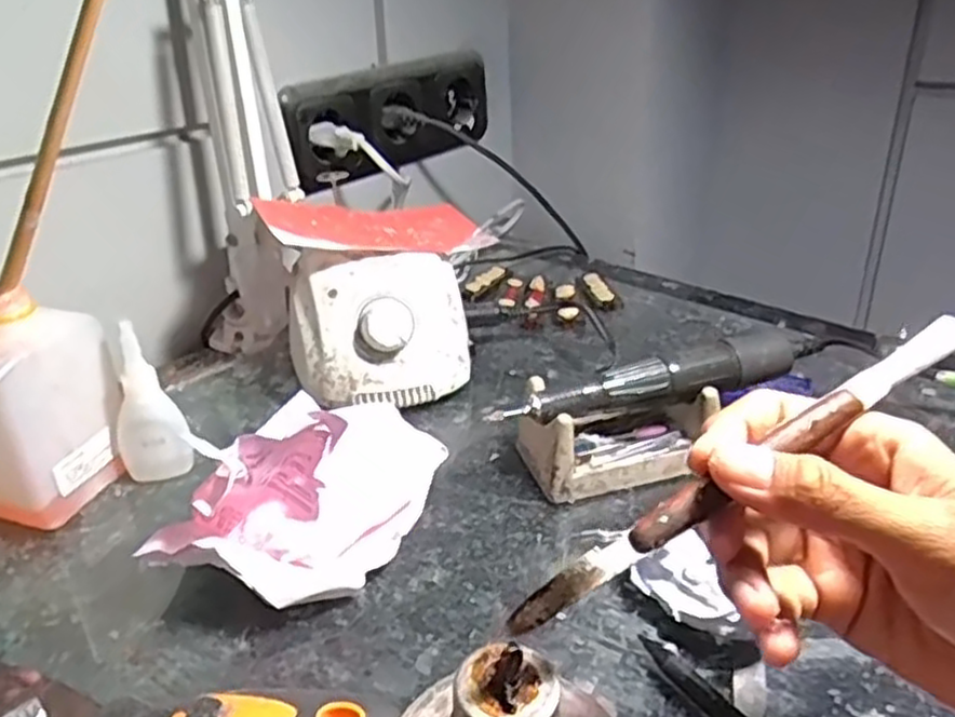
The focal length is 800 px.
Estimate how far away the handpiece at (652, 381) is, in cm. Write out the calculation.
Opposite edges: (488, 421), (809, 336)
True span: about 17.3 cm
Span in pixels = sqrt((809 - 488)^2 + (421 - 336)^2) = 332 px
Distance = focal length * true span / span in pixels = 800 * 17.3 / 332 = 41.7 cm
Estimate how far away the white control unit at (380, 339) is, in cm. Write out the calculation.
Opposite edges: (288, 330), (468, 330)
True span: about 11.1 cm
Span in pixels = 468 - 288 = 180 px
Distance = focal length * true span / span in pixels = 800 * 11.1 / 180 = 49.3 cm
